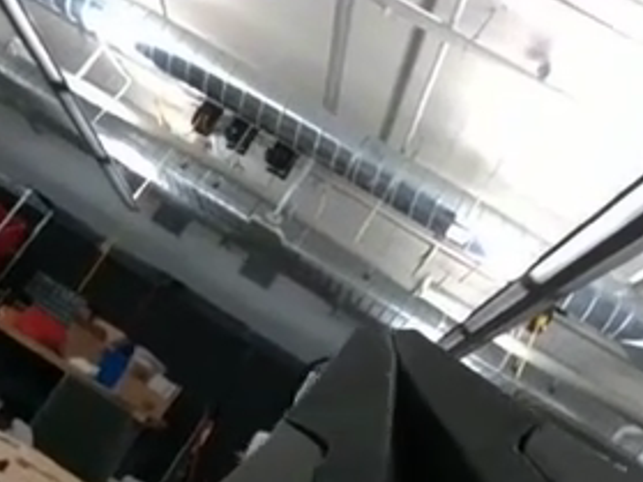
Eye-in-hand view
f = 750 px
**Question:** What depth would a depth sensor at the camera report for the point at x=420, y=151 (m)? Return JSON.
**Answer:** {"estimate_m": 4.47}

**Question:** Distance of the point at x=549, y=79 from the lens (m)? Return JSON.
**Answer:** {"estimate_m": 3.37}

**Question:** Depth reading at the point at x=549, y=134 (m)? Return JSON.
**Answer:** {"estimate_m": 3.69}

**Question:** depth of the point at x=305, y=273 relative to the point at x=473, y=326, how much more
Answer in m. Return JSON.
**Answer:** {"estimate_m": 0.70}

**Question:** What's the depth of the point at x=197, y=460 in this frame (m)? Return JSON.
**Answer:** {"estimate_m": 4.92}

